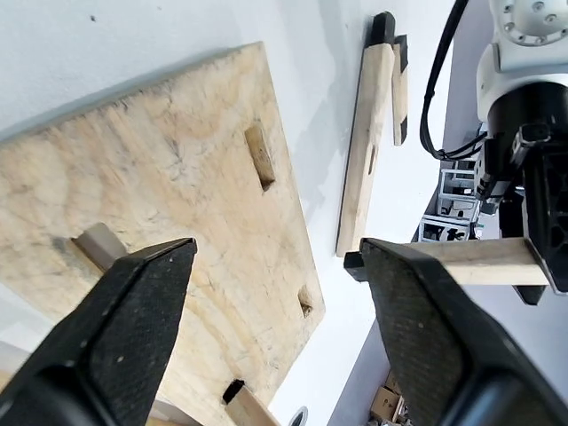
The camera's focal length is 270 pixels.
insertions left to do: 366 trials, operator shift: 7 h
Ranking the surface at (x=67, y=166) and the surface at (x=306, y=114) by distance from the camera, which comes out farther?
It would be the surface at (x=306, y=114).
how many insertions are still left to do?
366 trials
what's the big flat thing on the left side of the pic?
It's a plywood panel with rectangular slots cut in it.
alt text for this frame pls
Wrist camera view of black gripper fingers over a slotted plywood panel on a white table, with a second robot arm holding a piece of wood.
Who is nearer to the camera, the surface at (x=334, y=233) or the board @ (x=178, y=204)?
The board @ (x=178, y=204) is closer to the camera.
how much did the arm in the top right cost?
Can't tell, nothing in the photo shows what the arm cost.
